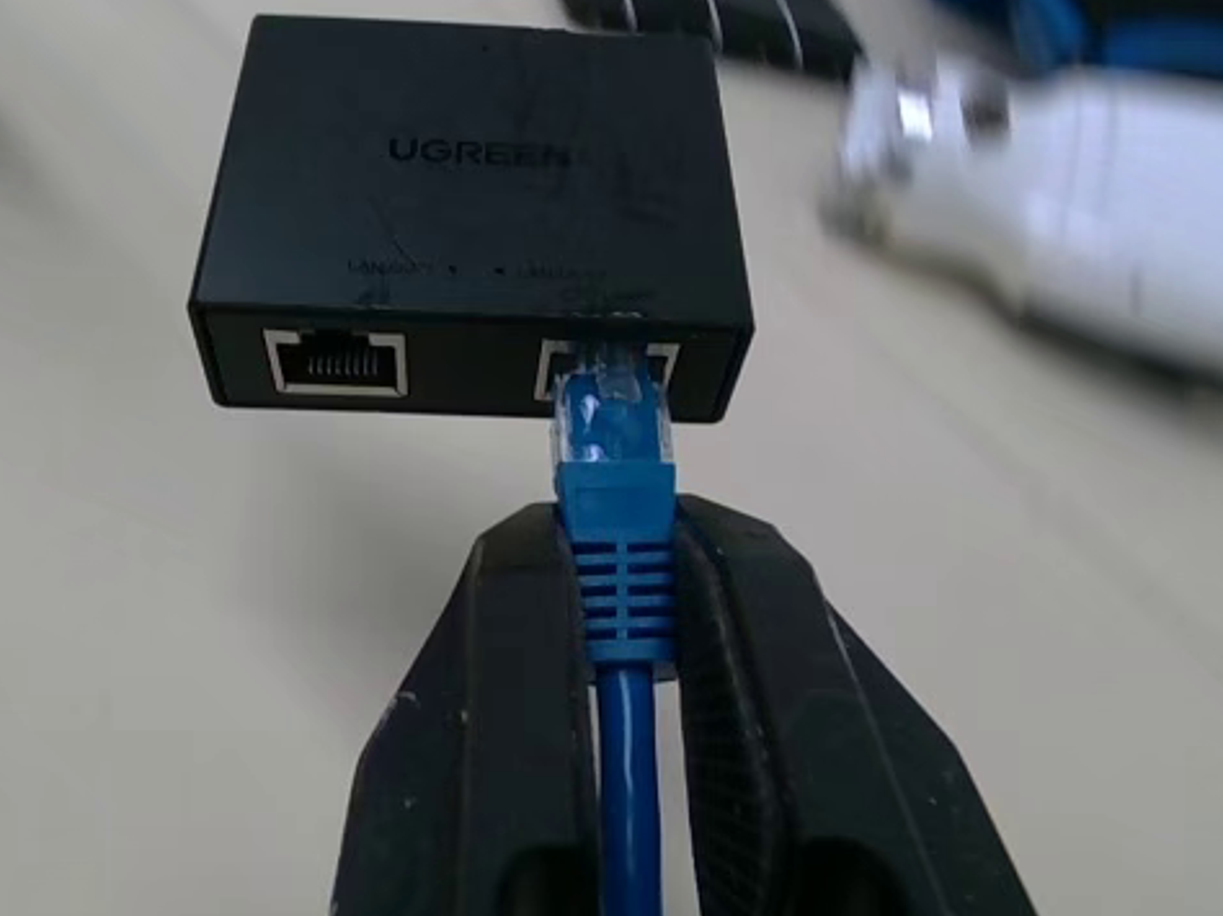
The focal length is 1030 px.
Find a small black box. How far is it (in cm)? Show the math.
Position in the image: (452, 207)
Opposite edges: (213, 210), (736, 228)
Span in the image = √((736 - 213)² + (228 - 210)²) = 523 px
Real span ≈ 5.6 cm
Depth = focal length · real span / span in the image = 1030 · 5.6 / 523 = 11.0 cm
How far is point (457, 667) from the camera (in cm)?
6.9
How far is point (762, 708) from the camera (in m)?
0.065
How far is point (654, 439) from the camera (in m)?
0.096
